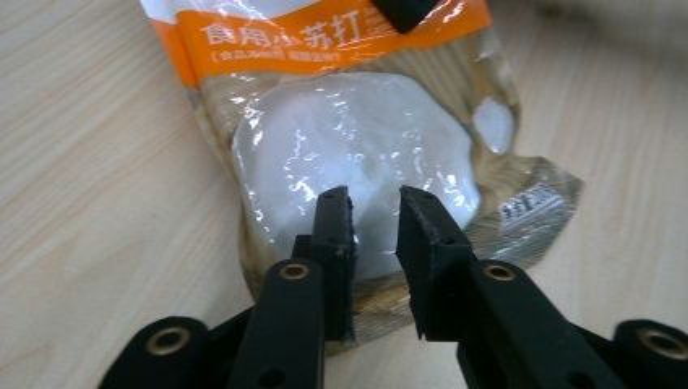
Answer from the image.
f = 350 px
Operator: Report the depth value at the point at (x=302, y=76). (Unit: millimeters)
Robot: ~148 millimeters.
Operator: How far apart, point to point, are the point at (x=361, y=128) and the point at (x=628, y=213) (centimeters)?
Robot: ~13.5 centimeters.
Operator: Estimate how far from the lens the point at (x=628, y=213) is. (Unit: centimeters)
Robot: ~16.2 centimeters.
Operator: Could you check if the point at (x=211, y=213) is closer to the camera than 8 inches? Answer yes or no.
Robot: Yes.
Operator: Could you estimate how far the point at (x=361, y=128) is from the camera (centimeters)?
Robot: ~12.7 centimeters.
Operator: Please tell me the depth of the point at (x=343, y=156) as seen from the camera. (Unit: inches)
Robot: ~4.4 inches.
